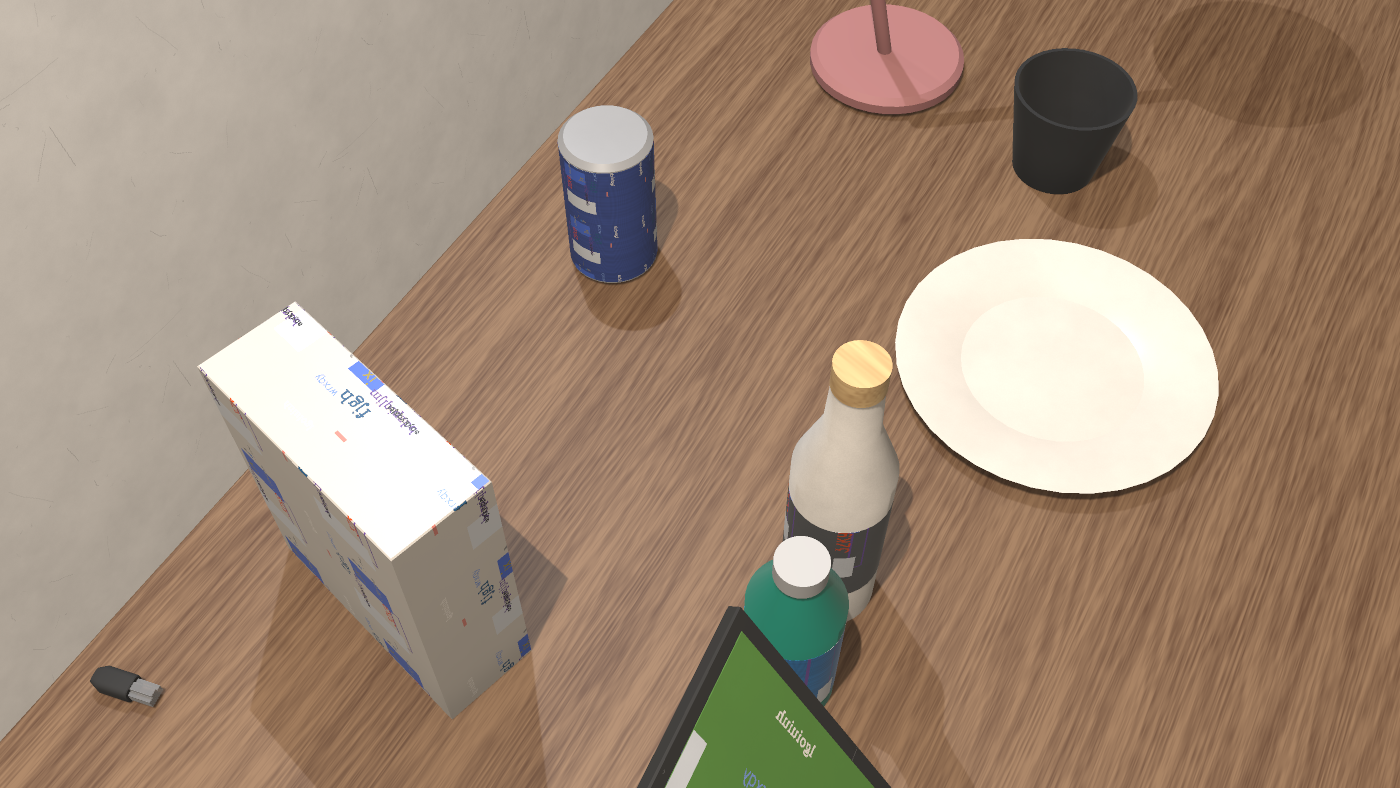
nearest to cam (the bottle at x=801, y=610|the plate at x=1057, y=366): bottle
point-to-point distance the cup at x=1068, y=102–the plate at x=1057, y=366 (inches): 9.6
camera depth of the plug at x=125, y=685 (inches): 31.2
